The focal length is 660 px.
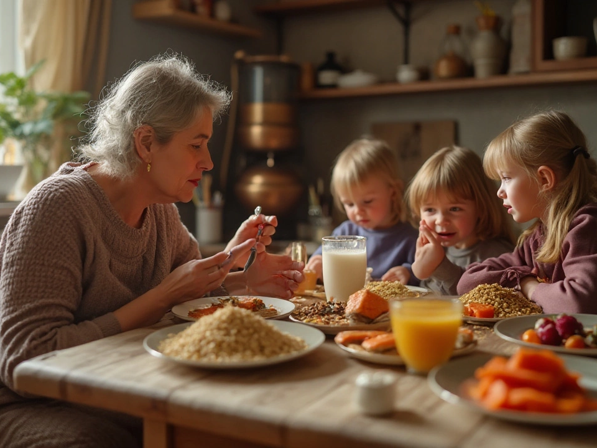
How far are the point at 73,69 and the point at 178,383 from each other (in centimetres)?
240

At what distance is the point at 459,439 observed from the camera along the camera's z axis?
80 cm

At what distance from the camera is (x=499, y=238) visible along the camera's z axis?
226 centimetres

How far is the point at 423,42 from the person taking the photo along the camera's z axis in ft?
12.2

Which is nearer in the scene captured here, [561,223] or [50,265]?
[50,265]

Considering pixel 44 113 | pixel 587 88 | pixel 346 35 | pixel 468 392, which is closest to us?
pixel 468 392

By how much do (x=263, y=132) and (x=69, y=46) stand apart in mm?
1113

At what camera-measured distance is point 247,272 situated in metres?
1.82

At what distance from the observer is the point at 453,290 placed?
6.51 ft

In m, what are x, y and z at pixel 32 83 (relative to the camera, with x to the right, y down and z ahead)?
(-1.19, -0.63, 2.94)

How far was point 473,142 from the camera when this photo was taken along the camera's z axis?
3.60 m

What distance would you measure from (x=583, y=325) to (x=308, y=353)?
56 cm

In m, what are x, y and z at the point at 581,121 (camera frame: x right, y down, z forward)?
(1.41, -0.51, 3.32)

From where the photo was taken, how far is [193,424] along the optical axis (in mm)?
911

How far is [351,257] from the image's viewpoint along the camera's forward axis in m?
1.65

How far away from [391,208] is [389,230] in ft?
0.29

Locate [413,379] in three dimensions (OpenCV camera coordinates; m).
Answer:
(0.18, 0.24, 1.03)

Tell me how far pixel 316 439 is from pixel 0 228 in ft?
7.73

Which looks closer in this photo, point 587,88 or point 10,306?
point 10,306

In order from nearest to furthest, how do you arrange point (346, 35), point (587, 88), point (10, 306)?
1. point (10, 306)
2. point (587, 88)
3. point (346, 35)

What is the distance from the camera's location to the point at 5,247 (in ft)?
4.46

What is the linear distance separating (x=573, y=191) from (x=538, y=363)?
0.89m

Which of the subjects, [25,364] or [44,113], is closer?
[25,364]
